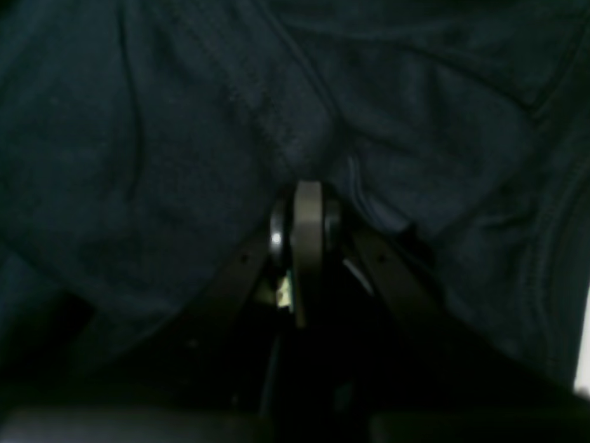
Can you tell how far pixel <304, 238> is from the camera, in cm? 8.9 centimeters
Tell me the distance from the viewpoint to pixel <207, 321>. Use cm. 6.5 centimeters
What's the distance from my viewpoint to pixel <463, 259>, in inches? 5.1 inches
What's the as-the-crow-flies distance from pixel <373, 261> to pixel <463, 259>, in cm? 6.7 centimeters
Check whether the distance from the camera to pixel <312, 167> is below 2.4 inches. No
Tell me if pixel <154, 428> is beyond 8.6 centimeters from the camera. No
